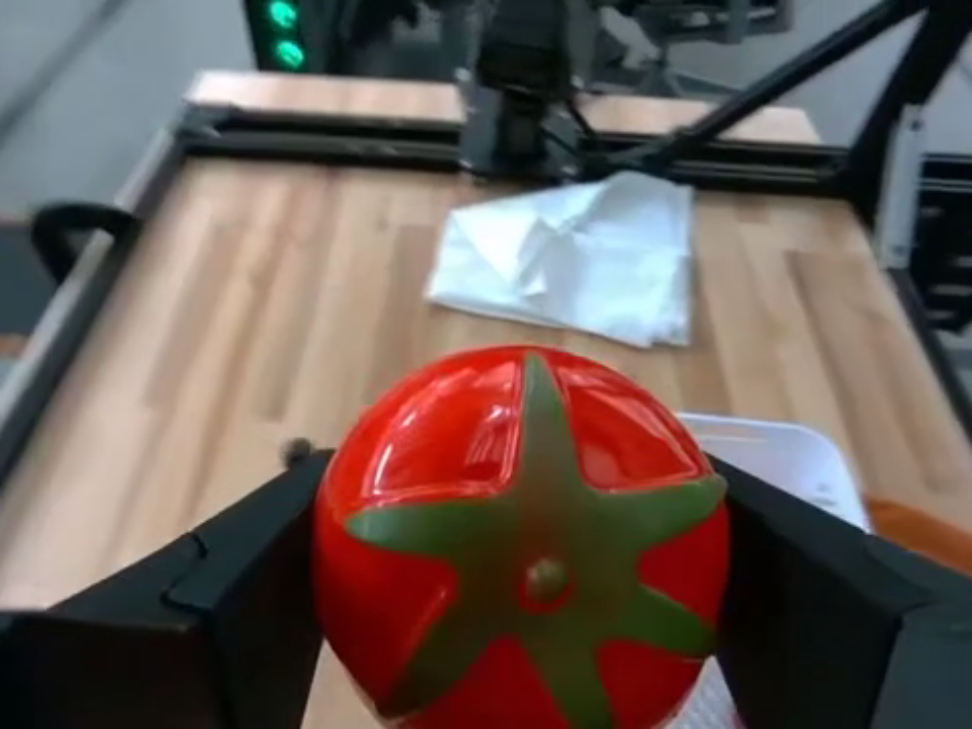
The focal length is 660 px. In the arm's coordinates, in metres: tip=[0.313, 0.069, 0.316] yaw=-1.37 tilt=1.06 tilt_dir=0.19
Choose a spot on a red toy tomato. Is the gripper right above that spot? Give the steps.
Red toy tomato: pixel (521, 535)
Where the gripper would land: (520, 484)
Gap right in the image ≈ -0.004 m
Gap up in the image ≈ -0.024 m
Image right, in the arm's axes = (cos(yaw), sin(yaw)) = (cos(-1.37), sin(-1.37)) = (0.199, -0.980)
Image up, in the arm's axes = (-sin(yaw), cos(yaw)) = (0.980, 0.199)
Move = gap right * image right + gap up * image up = -0.004 * (0.199, -0.980) + (-0.024) * (0.980, 0.199) = (-0.024, -0.001) m
Goal = tip + move = (0.313, 0.069) + (-0.024, -0.001) = (0.289, 0.068) m
Distance to move = sqrt((-0.024)^2 + (-0.001)^2) = 0.024 m
Lined up (within 0.02 m)? 0.024 >= 0.02, so no
